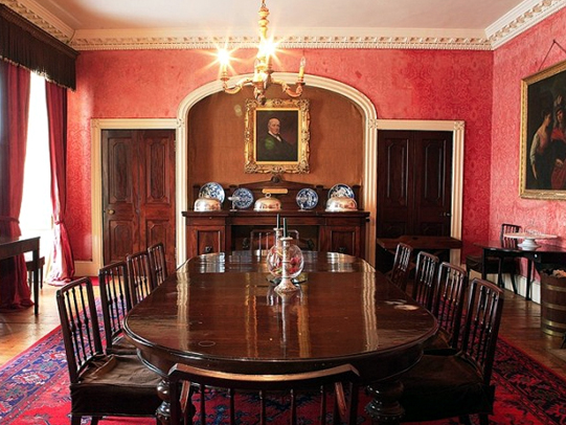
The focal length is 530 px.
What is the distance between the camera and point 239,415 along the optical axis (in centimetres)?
300

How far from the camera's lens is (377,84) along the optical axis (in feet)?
24.4

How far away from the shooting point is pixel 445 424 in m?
2.94

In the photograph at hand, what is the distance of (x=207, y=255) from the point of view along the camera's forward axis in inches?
177

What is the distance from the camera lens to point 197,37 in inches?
287

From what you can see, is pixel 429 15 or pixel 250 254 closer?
pixel 250 254

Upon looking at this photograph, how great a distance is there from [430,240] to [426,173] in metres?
1.05

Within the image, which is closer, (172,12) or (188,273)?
(188,273)

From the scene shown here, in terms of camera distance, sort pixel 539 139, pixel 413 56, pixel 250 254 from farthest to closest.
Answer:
pixel 413 56
pixel 539 139
pixel 250 254

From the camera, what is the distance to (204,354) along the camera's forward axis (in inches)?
72.4

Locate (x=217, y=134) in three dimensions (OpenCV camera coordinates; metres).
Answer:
(-0.98, -1.15, 7.82)

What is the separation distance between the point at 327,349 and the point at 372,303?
0.83 meters

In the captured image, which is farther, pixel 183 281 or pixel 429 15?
pixel 429 15

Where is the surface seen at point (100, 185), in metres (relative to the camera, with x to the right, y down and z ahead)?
(-2.60, -0.38, 7.51)

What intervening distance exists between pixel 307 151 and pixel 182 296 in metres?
5.20

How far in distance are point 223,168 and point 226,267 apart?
4.18 m

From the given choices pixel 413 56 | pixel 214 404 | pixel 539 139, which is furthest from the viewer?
pixel 413 56

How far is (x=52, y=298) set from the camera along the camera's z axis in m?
6.07

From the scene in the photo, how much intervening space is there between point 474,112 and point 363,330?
20.1 feet

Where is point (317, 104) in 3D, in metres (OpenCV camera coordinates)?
(0.51, -1.59, 7.79)

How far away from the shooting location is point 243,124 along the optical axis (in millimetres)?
7801

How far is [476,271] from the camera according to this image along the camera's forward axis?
6862mm

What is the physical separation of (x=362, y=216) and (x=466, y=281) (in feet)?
14.2
